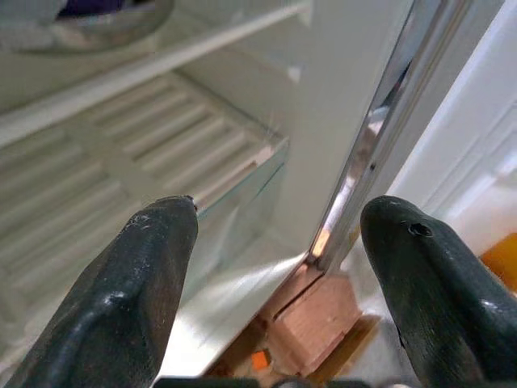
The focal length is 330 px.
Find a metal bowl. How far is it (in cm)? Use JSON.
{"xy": [85, 34], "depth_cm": 18.6}
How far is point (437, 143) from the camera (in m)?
0.317
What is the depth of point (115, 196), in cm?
32.7
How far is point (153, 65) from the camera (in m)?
0.211
